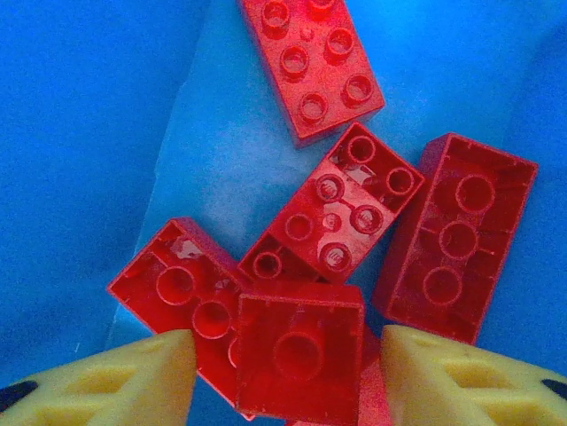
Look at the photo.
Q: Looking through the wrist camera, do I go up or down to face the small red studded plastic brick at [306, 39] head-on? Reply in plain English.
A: For the fingers to point right at the small red studded plastic brick at [306, 39], the wrist-cam view says move up.
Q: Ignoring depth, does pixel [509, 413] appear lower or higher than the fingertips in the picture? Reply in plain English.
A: Pixel [509, 413] is lower in the picture.
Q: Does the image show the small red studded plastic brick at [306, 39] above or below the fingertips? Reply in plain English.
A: The small red studded plastic brick at [306, 39] appears above the fingertips in the image.
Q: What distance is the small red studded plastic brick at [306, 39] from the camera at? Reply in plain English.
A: The distance between the lens and the small red studded plastic brick at [306, 39] is 11.9 cm.
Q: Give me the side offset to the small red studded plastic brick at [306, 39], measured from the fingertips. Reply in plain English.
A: For the fingers to line up with the small red studded plastic brick at [306, 39], the hand should shift 0.7 cm right.
